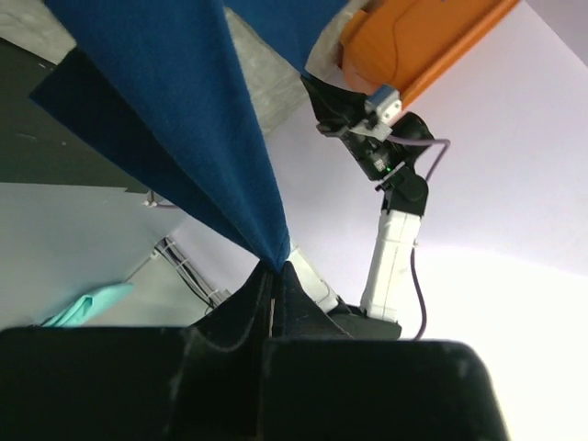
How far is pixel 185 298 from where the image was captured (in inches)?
38.83

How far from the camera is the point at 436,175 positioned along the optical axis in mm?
853

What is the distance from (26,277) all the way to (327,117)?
1.673ft

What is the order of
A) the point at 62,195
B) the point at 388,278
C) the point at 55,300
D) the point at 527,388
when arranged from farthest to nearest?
the point at 527,388
the point at 55,300
the point at 388,278
the point at 62,195

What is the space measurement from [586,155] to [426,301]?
490 millimetres

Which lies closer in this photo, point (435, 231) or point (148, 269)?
point (435, 231)

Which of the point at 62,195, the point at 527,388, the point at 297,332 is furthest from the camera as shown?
the point at 527,388

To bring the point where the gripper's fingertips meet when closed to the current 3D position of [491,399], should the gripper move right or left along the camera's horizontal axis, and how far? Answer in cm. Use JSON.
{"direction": "right", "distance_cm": 2.3}

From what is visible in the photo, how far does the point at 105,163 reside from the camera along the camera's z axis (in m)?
0.42

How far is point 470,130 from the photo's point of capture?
83.6 cm

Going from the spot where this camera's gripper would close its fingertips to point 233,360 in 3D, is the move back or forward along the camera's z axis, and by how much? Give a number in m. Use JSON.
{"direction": "back", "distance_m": 0.105}

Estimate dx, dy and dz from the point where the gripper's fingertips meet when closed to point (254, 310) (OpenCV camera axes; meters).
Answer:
(-0.004, 0.004, -0.060)

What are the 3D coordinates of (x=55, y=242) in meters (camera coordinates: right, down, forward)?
(-0.329, 0.027, 0.495)

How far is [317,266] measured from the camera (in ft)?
2.94

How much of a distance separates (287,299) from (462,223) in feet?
2.83

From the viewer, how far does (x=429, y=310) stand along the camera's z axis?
2.907ft

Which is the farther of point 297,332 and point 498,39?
point 498,39

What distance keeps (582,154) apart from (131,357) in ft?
3.42

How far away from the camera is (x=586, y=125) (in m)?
0.80

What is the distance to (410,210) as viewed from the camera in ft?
1.90

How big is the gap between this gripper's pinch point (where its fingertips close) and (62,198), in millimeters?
377

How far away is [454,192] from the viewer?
85.2 centimetres

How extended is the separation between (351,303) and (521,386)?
46.9 centimetres

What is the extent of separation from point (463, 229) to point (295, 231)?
404 millimetres

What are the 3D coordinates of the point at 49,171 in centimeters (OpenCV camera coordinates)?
(-24.4, -5.1, 35.6)

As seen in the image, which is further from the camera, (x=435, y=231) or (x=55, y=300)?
(x=435, y=231)

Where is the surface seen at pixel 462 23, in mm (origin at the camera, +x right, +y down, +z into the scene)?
(274, -321, 573)
